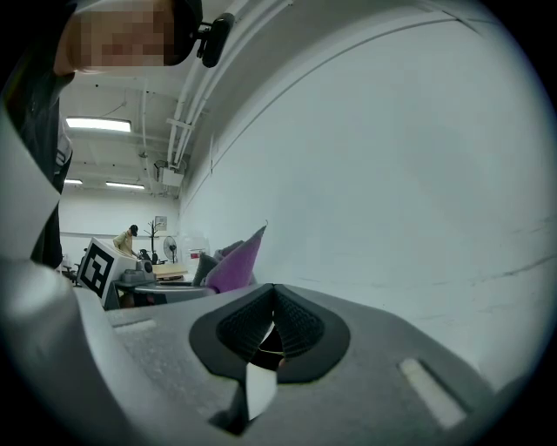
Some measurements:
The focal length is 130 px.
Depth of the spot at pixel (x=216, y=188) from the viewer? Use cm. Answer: 134.1 cm
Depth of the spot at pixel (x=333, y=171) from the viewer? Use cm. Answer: 46.4 cm
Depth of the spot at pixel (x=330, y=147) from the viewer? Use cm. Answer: 47.0 cm
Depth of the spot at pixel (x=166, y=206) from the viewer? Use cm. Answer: 403.7 cm
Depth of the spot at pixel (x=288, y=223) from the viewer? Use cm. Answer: 61.3 cm
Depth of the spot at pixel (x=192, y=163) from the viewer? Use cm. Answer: 260.3 cm
